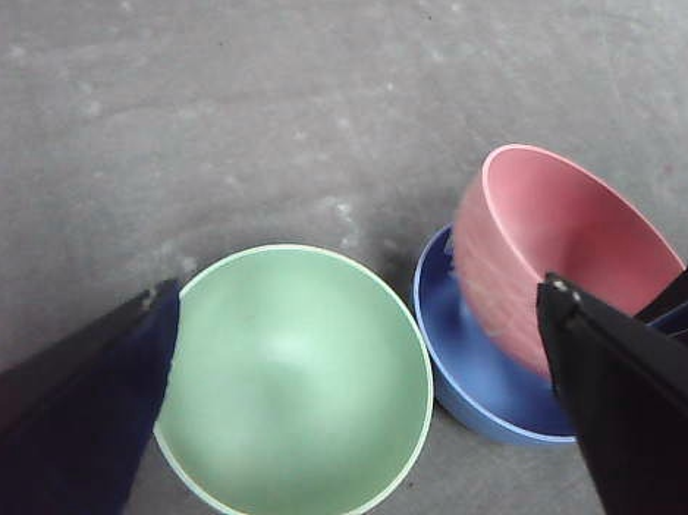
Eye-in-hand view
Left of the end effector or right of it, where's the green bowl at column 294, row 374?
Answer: left
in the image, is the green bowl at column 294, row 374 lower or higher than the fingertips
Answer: lower
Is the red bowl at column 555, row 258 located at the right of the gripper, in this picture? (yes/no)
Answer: yes
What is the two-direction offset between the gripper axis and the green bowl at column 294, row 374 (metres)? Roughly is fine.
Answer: left 0.04, down 0.20
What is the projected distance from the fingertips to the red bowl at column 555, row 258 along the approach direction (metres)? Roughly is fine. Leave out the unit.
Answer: 0.28
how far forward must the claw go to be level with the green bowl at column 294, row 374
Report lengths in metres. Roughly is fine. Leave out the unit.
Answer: 0.23
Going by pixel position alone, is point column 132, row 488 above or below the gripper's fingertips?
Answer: below
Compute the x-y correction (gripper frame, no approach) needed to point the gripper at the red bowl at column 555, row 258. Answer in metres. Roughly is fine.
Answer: right 0.13, down 0.14
